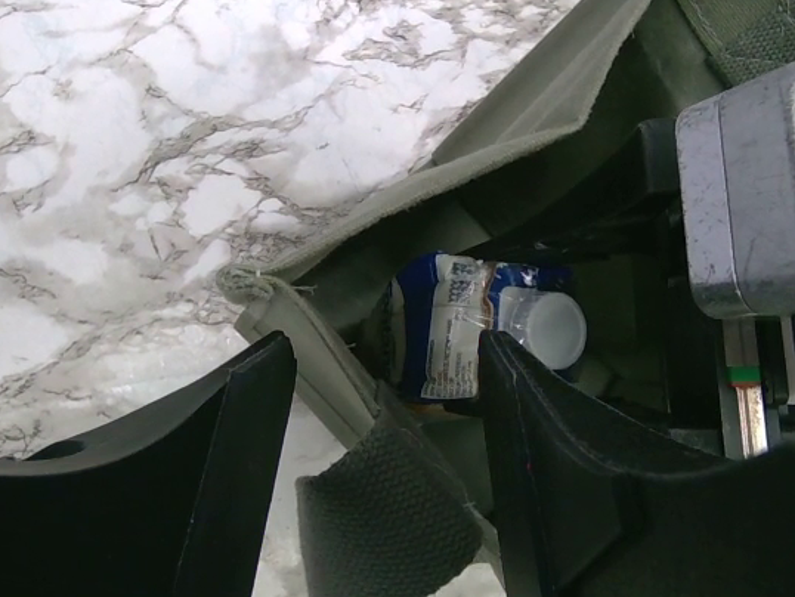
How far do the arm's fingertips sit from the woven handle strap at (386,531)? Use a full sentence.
The woven handle strap at (386,531) sits 46 millimeters from the gripper's fingertips.
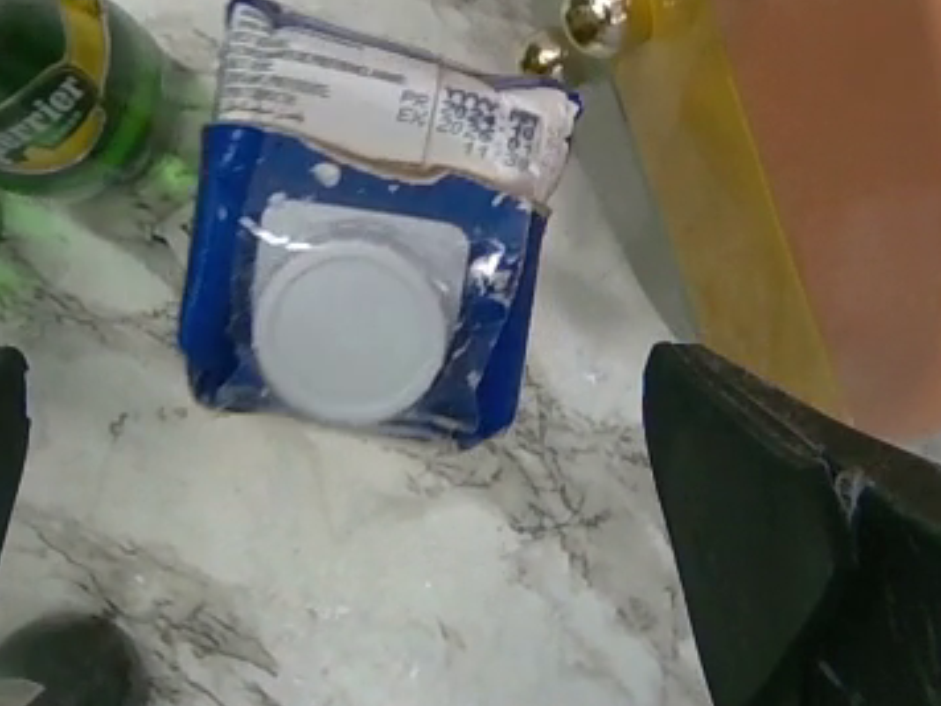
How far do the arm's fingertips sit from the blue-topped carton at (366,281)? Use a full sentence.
The blue-topped carton at (366,281) sits 13 millimeters from the gripper's fingertips.
